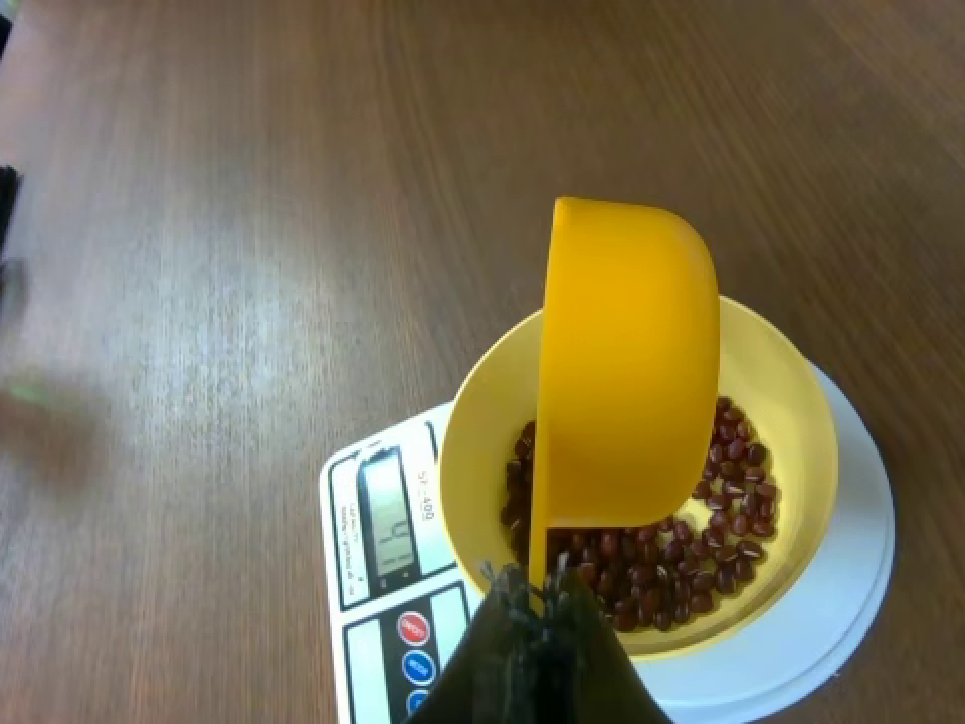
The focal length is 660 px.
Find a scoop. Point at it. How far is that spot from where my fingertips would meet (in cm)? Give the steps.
Where the fingertips would meet: at (547, 600), depth ≈ 9.5 cm
Scoop: at (628, 369), depth ≈ 10.1 cm
Forward = object depth - fingertip depth = 10.1 - 9.5 = 0.6 cm
Right of the fingertips ≈ 1.2 cm
Down from the fingertips ≈ -3.4 cm
Straight-line distance = √(forward² + right² + down²) = √(0.6² + 1.2² + (-3.4)²) = 3.7 cm
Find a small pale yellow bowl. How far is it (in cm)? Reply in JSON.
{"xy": [766, 375], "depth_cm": 21.1}
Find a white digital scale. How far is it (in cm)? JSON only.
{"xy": [405, 600], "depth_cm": 25.7}
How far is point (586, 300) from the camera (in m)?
0.102
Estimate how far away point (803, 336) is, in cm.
29.2
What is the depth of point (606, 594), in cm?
21.0
